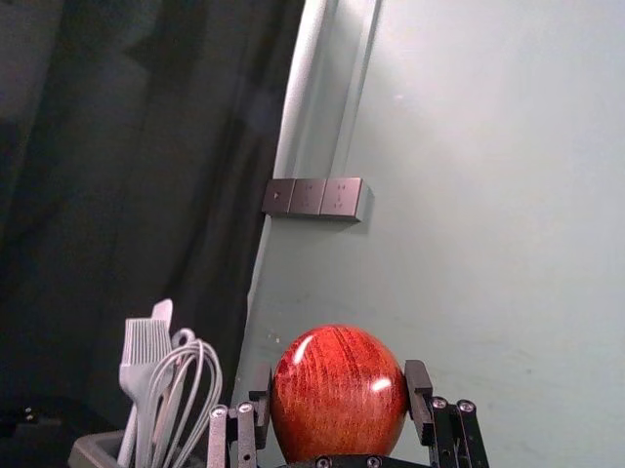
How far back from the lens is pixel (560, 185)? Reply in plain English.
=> The camera is 63.4 centimeters from pixel (560, 185).
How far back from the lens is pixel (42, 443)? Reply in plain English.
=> The camera is 35.6 centimeters from pixel (42, 443).
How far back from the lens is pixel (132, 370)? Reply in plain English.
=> The camera is 25.2 centimeters from pixel (132, 370).
